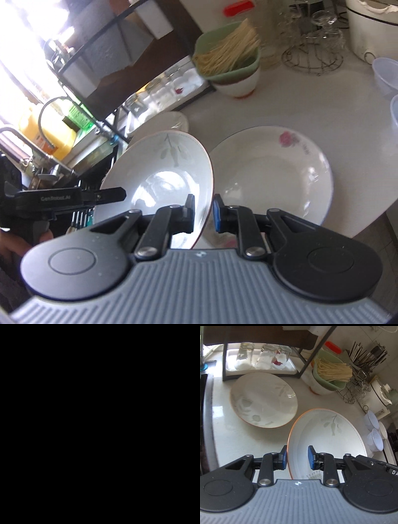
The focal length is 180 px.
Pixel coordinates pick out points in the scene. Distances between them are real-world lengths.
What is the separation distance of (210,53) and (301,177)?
0.302m

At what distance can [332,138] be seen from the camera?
252 millimetres

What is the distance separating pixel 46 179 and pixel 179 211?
755 millimetres

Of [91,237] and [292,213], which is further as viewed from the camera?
[292,213]

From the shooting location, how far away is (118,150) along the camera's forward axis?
0.538 meters

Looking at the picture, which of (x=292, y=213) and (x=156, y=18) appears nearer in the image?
(x=292, y=213)

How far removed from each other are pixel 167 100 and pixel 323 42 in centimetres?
44.7

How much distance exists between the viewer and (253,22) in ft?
1.244

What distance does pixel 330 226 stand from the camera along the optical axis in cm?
18.7

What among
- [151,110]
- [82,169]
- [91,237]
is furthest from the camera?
[82,169]

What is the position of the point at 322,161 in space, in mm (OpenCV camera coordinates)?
(160, 11, 208)

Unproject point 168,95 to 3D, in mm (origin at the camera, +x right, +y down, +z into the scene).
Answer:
(-97, -170, 523)

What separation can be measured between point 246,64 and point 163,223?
343 mm

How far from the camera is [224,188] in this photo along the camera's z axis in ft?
0.957

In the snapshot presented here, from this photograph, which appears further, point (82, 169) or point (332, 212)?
point (82, 169)

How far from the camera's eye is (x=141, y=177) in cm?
23.2

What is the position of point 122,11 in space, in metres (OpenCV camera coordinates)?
(-0.179, -0.318, 0.294)

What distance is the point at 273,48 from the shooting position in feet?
1.304

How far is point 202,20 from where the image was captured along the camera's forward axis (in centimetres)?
44.9

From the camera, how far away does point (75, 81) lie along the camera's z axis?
34.8cm

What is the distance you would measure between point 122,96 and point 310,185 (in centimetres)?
50.1

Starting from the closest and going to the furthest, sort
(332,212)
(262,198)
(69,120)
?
(332,212) < (262,198) < (69,120)

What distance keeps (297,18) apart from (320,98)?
211 millimetres
